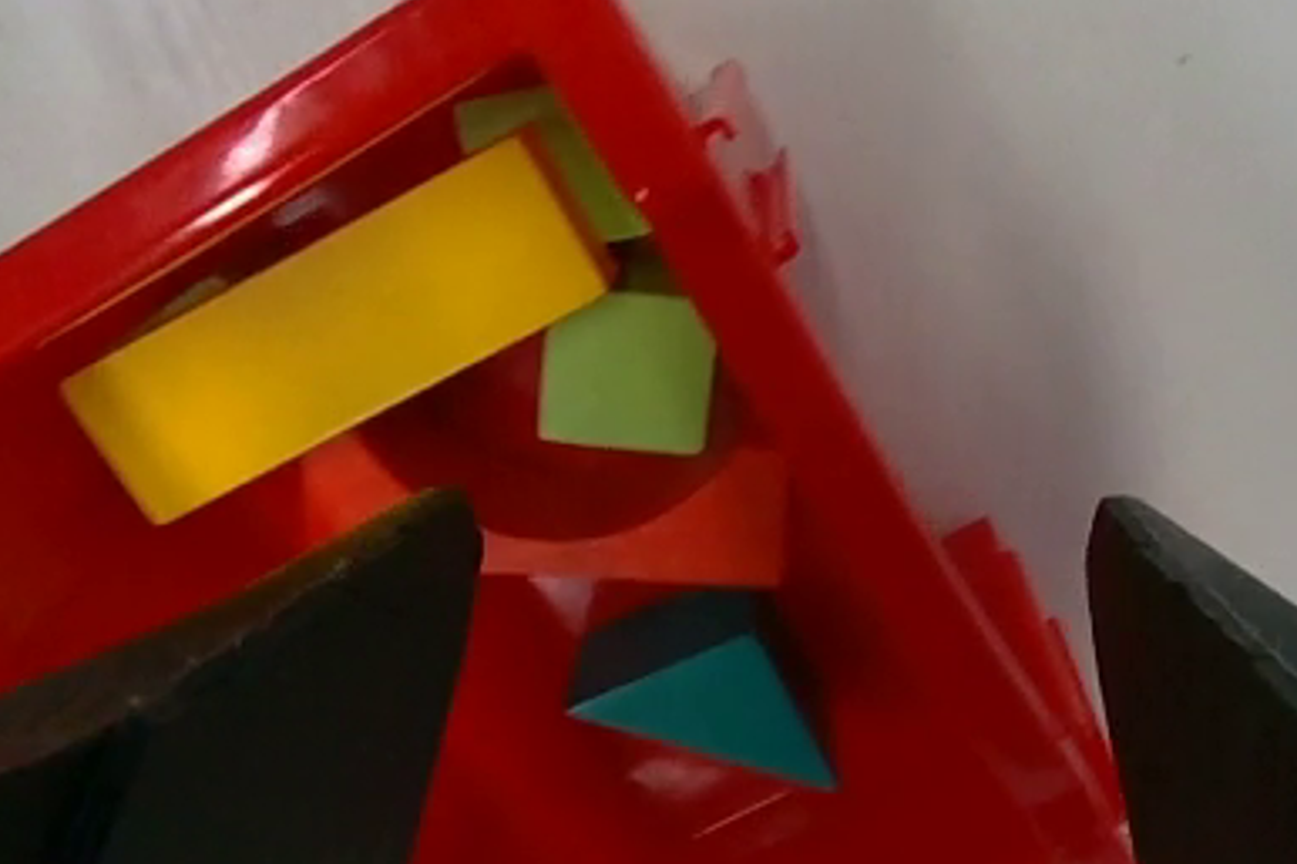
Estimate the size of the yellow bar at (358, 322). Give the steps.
True span ≈ 7.5 cm
Edges: (109, 458), (570, 208)
Span in pixels = √((570 - 109)² + (458 - 208)²) = 524 px
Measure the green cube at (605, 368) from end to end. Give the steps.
True span ≈ 2.4 cm
Edges: (546, 363), (710, 378)
Span in pixels = √((710 - 546)² + (378 - 363)²) = 165 px
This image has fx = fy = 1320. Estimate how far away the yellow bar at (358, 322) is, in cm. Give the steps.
Depth = focal length × true span / span in pixels = 1320 × 7.5 / 524 = 18.9 cm
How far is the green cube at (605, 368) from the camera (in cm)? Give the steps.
Depth = focal length × true span / span in pixels = 1320 × 2.4 / 165 = 19.2 cm
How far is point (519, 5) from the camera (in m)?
0.132
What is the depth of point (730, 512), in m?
0.207
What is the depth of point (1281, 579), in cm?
24.7
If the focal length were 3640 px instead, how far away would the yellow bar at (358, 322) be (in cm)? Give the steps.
Depth = focal length × true span / span in pixels = 3640 × 7.5 / 524 = 52.1 cm
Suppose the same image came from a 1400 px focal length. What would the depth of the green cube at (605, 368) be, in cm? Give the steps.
Depth = focal length × true span / span in pixels = 1400 × 2.4 / 165 = 20.4 cm
